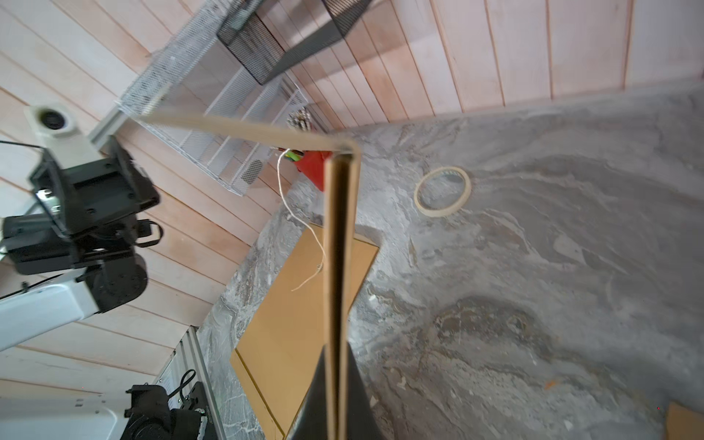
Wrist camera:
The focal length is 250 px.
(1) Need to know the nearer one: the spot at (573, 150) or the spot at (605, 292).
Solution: Of the spot at (573, 150) and the spot at (605, 292), the camera is closer to the spot at (605, 292).
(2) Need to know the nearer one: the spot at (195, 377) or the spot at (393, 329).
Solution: Of the spot at (195, 377) and the spot at (393, 329), the camera is closer to the spot at (393, 329).
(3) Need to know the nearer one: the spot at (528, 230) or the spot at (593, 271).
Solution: Of the spot at (528, 230) and the spot at (593, 271), the camera is closer to the spot at (593, 271).
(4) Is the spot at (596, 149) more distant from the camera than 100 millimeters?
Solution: Yes.
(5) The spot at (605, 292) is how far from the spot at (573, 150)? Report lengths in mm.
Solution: distance from the spot at (573, 150) to the spot at (605, 292) is roughly 183 millimeters
